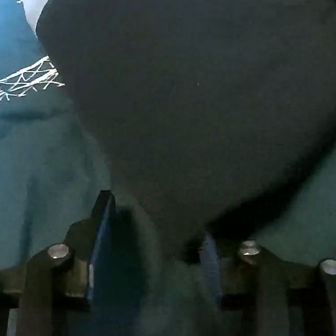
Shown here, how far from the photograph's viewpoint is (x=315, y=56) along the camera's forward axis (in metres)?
0.108

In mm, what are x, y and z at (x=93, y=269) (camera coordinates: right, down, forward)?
(-24, 34, 84)

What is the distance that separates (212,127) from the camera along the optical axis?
11.2 cm

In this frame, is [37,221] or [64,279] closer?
[64,279]

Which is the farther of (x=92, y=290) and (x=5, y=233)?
(x=5, y=233)

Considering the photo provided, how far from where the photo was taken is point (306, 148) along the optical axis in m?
0.105

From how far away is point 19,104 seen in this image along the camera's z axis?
162mm

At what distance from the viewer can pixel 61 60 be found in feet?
0.478

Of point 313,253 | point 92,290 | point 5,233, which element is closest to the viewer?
point 92,290

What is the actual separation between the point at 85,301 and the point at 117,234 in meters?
0.051

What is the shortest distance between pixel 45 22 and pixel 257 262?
19.5 centimetres

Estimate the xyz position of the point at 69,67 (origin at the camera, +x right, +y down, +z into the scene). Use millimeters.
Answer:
(-57, -57, 142)

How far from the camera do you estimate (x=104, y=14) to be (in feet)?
0.470

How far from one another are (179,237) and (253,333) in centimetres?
6.2

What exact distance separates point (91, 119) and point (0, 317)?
102mm

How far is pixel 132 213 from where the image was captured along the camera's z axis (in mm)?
134

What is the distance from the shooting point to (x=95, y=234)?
0.322ft

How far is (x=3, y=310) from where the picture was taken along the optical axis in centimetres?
6.9

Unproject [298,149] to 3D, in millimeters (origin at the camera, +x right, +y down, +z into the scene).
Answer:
(55, -6, 105)

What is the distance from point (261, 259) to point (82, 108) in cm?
11.1

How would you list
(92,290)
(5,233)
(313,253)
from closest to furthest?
(92,290) → (313,253) → (5,233)

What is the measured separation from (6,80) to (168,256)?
0.565 feet

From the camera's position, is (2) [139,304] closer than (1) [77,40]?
Yes
